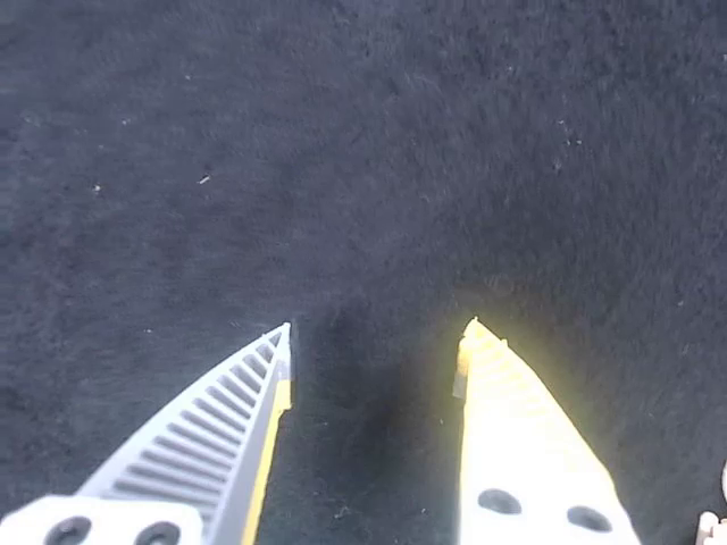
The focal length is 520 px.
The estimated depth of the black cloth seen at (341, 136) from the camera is 0.146 metres.
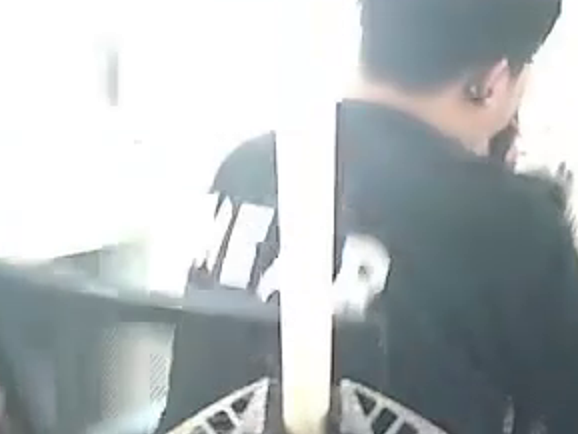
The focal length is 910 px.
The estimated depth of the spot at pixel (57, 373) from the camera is 0.826 metres.
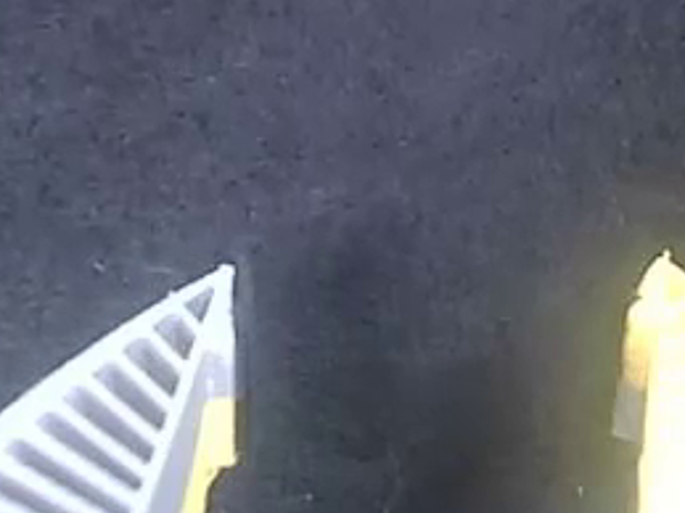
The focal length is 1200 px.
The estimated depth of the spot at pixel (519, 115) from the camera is 0.152 metres.
